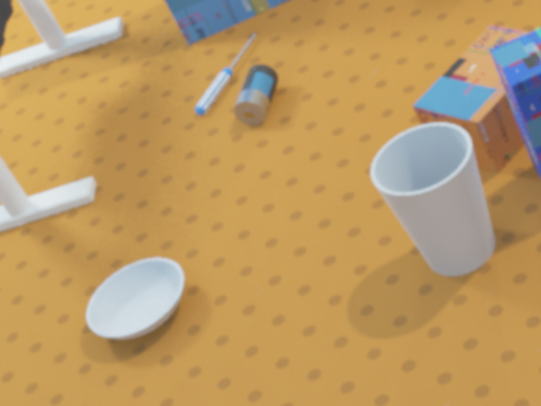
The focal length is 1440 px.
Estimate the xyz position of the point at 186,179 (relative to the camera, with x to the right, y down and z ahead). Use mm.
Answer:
(-83, -23, 1453)

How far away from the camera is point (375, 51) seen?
1.491 meters

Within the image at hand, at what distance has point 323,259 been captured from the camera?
127.7 centimetres

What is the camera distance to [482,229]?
1.171 meters

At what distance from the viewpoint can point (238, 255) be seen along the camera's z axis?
1.330 meters

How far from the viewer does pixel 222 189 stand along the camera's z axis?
1416mm

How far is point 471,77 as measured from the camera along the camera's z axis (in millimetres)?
1284

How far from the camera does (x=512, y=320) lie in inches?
44.44

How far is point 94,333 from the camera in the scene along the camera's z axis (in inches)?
52.37

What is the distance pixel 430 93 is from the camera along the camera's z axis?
1.290 metres
